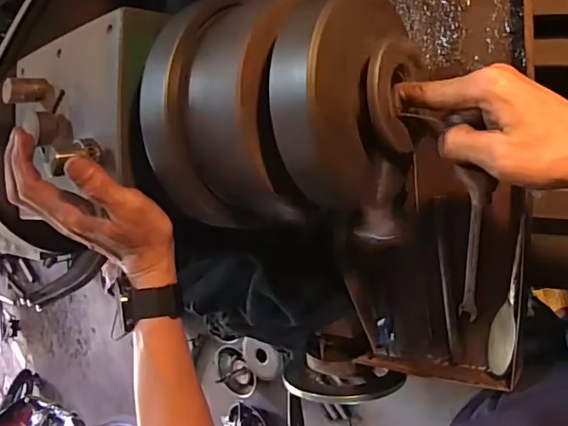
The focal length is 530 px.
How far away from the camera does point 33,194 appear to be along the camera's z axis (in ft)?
1.094

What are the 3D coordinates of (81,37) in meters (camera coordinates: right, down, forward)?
(-0.178, -0.151, 0.409)

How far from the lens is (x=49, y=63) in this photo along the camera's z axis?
0.444 metres

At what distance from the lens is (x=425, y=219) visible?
0.511 metres

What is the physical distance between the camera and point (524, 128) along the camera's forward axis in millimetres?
259

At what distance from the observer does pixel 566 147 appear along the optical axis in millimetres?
254

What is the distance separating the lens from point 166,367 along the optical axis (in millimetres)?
367

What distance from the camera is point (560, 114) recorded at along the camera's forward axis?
10.22 inches

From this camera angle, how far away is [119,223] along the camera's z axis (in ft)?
1.124

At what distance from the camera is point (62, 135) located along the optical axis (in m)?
0.430
